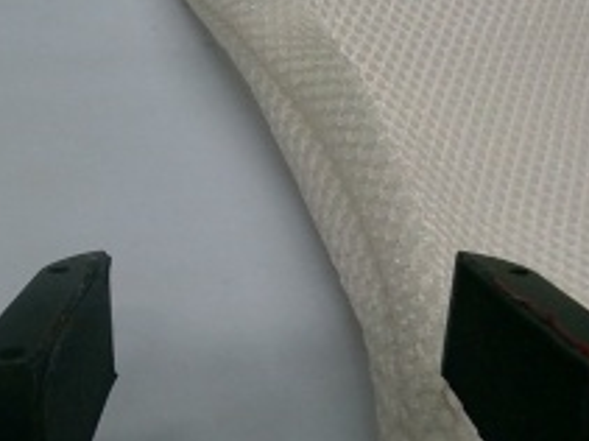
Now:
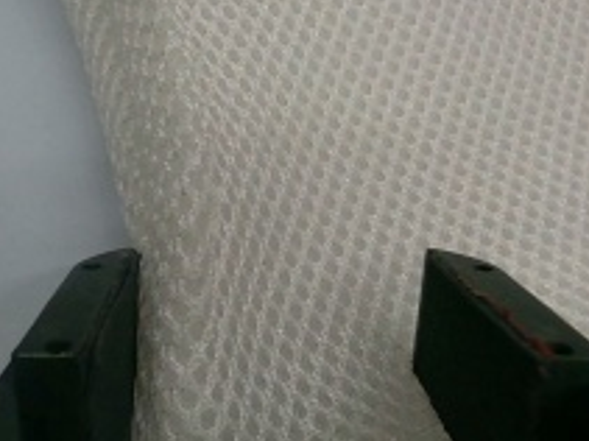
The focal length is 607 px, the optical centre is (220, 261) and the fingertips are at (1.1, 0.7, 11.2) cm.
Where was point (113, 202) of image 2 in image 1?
[333, 279]
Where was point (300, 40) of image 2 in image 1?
[463, 156]
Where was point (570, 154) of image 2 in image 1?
out of view
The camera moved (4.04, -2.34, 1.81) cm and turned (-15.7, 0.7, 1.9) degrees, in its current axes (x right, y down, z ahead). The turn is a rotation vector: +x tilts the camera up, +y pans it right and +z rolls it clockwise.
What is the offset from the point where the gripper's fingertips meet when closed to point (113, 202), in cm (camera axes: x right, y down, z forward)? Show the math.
Same point in image 1: (333, 279)
Lens distortion: small
Corrected for the turn = (333, 279) rotated by (15.7, -0.7, -1.9) degrees = (326, 106)
Parallax in x = 326 - 113 = 213 px
Pixels from centre = 326 - 220 = 106 px
Depth = (focal length · move right - pixels from centre · move ahead) / parallax = (607 · 4.04 - 106 · 1.81) / 213 = (2452.28 - 191.86) / 213 = 2260.42 / 213 = 10.6 cm
Right of the camera = (x - centre x) · depth / focal length = (113 - 220) · 10.6 / 607 = -1.9 cm
Down from the camera = (y - centre y) · depth / focal length = (202 - 261) · 10.6 / 607 = -1.0 cm
Offset = (right, down, depth) - fingertips = (-1.9, -1.0, 10.6) - (1.1, 0.7, 11.2) = (-3.0, -1.7, -0.6) cm
Is that point where the fingertips would close? no
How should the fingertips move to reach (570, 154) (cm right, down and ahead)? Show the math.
Same point in image 1: out of view, so can't triangulate
Depth by eye ≈ 14.2 cm
Right of the camera = (x - centre x) · depth / focal length = (570 - 220) · 14.2 / 607 = 8.2 cm
Down from the camera = (y - centre y) · depth / focal length = (154 - 261) · 14.2 / 607 = -2.5 cm
Offset = (right, down, depth) - fingertips = (8.2, -2.5, 14.2) - (1.1, 0.7, 11.2) = (7.1, -3.2, 3.0) cm
Is that point where the fingertips would close? no
